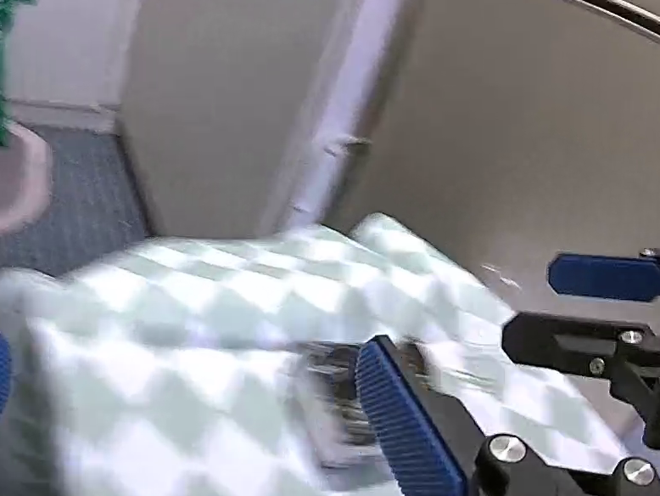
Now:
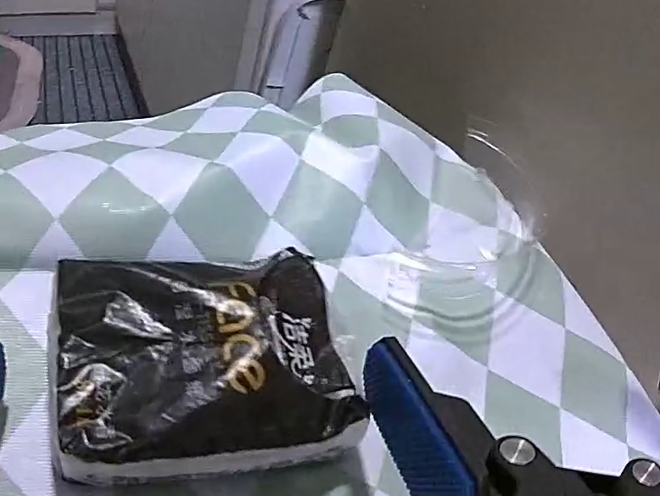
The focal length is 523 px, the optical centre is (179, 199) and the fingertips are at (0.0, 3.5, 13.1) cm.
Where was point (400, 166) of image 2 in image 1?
[449, 289]
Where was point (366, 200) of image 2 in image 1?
[430, 311]
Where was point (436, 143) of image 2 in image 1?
[467, 274]
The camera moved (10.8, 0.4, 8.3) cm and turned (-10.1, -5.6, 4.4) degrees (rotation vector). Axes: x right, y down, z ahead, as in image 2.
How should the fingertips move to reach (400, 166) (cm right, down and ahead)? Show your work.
In image 1: (449, 289)
Lens distortion: too large to triangulate
Depth: about 19.7 cm
Right of the camera: about 8.9 cm
Down from the camera: about -1.3 cm
Offset = (right, down, depth) - fingertips = (8.9, -1.3, 19.7) - (0.0, 3.5, 13.1) = (8.9, -4.8, 6.6) cm
Between the fingers? no
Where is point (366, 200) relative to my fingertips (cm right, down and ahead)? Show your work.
In image 1: (430, 311)
Lens distortion: too large to triangulate
Depth: about 18.4 cm
Right of the camera: about 6.9 cm
Down from the camera: about 0.0 cm
Offset = (right, down, depth) - fingertips = (6.9, 0.0, 18.4) - (0.0, 3.5, 13.1) = (6.9, -3.5, 5.3) cm
Between the fingers? no
